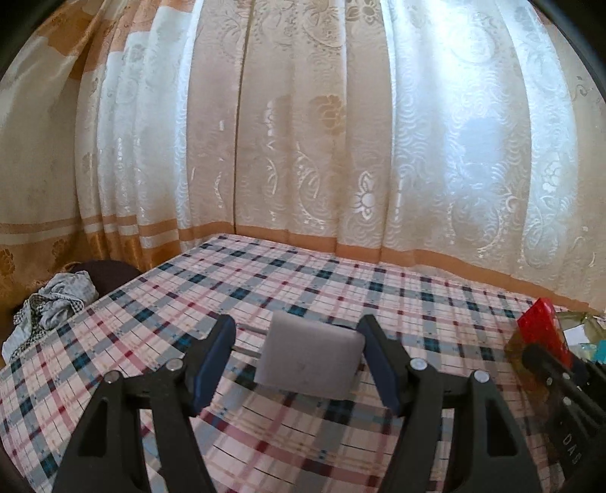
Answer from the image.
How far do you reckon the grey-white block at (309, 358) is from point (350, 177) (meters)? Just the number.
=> 0.331
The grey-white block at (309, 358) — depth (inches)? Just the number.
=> 3.8
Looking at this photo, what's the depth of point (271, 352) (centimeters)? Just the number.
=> 9.9
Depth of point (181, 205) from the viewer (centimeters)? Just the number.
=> 48.3
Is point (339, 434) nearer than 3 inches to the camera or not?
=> Nope.
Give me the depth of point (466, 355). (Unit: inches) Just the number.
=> 7.8
